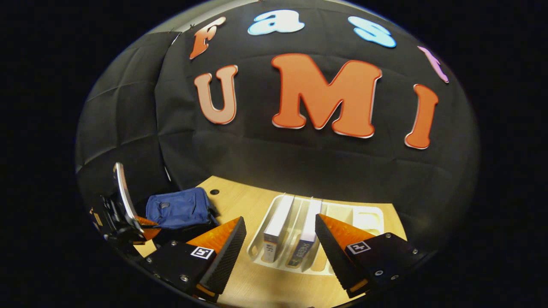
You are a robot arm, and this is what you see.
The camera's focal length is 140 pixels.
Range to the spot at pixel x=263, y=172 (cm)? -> 64.0 centimeters, roughly.
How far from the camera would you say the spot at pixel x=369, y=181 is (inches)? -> It's about 19.4 inches away.
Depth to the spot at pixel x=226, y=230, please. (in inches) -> About 4.2 inches from the camera.
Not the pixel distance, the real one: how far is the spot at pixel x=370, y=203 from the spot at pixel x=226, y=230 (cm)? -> approx 74.0 centimeters
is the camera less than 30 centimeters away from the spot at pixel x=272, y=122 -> no
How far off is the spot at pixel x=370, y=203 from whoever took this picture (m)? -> Around 0.552 meters.
